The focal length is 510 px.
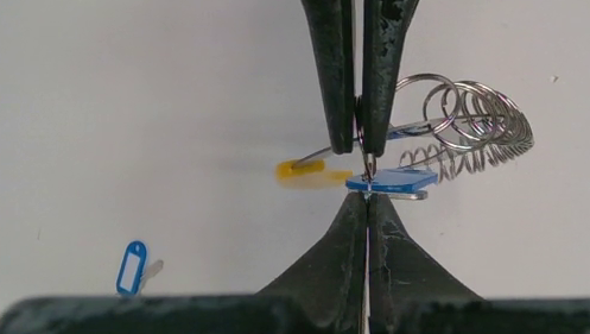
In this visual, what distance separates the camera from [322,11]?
0.328ft

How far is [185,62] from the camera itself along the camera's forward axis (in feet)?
1.442

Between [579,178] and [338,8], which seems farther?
[579,178]

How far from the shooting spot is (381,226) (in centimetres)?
11.3

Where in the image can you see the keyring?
[469, 123]

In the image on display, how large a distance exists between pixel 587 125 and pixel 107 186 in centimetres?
39.1

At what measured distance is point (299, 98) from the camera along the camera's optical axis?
1.244 feet

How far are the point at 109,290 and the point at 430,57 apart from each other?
0.335m

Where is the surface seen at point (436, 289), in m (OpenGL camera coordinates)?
(0.022, -0.019, -0.080)

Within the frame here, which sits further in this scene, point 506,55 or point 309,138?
point 309,138

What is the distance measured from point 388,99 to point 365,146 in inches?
0.65

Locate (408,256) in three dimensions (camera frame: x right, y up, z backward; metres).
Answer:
(0.022, -0.017, -0.095)

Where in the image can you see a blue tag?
(391, 178)

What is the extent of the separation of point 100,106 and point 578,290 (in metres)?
0.417

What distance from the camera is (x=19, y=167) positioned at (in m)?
0.543

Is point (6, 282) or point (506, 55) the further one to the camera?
point (6, 282)

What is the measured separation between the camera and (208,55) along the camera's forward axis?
1.400 ft

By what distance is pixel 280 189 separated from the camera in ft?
1.259

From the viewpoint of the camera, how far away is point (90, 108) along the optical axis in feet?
1.626
